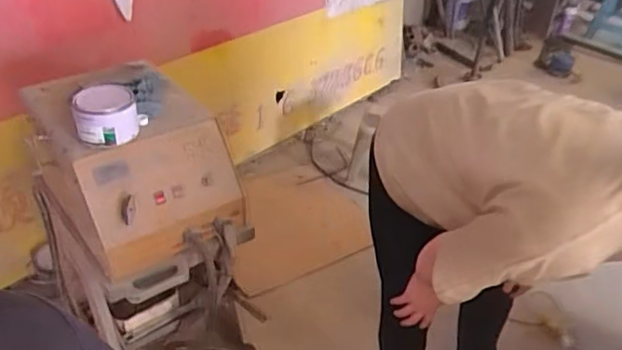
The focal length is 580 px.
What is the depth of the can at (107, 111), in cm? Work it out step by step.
Edge pixels: (72, 116), (142, 117)
Real span ≈ 16.1 cm
Span in pixels = √((142 - 72)² + (117 - 116)²) = 70 px
Depth = focal length × real span / span in pixels = 580 × 16.1 / 70 = 133.4 cm
